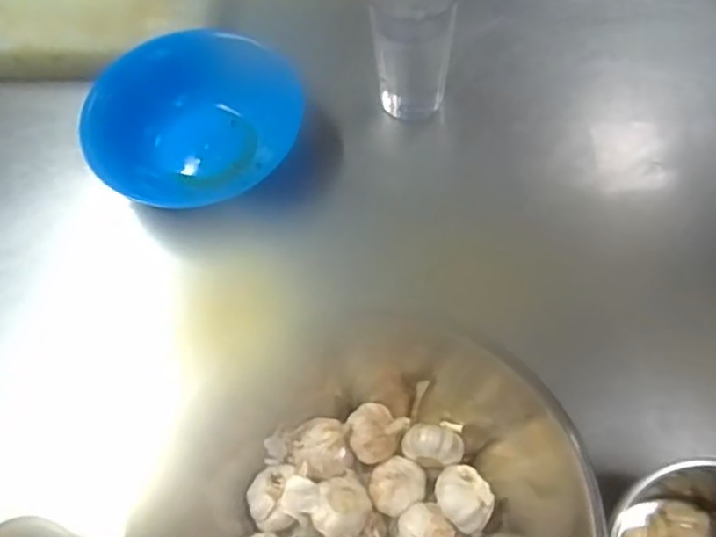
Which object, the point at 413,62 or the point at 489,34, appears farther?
the point at 489,34

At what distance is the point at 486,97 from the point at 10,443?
1.997 feet

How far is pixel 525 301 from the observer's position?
773mm

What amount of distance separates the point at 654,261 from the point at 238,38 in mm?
506

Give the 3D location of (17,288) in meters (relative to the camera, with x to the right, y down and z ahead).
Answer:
(-0.344, 0.019, 0.749)

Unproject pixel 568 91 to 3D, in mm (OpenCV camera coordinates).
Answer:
(256, -214, 830)

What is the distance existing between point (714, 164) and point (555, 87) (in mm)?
205

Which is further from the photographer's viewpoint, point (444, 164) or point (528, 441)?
point (444, 164)

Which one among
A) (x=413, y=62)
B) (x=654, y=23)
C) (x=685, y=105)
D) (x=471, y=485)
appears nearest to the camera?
(x=471, y=485)

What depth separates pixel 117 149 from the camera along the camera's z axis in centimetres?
74.1

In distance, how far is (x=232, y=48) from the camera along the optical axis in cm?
77.2

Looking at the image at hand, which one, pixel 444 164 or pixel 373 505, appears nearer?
pixel 373 505

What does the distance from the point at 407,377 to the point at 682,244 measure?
0.316 meters

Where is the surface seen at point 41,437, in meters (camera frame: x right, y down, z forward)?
(-0.290, 0.155, 0.685)

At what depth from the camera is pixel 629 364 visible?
0.685 meters

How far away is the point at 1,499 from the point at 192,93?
42.6cm

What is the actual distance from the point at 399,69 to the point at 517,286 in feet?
0.890

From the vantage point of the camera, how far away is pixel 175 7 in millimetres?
820

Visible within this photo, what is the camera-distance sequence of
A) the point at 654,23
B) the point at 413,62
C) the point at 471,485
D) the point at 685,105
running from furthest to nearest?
the point at 654,23 > the point at 685,105 > the point at 413,62 > the point at 471,485

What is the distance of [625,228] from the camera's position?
74.7 centimetres

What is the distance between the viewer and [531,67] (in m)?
0.852

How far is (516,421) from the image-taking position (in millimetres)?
594

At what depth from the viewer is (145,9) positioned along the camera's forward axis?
0.825 m
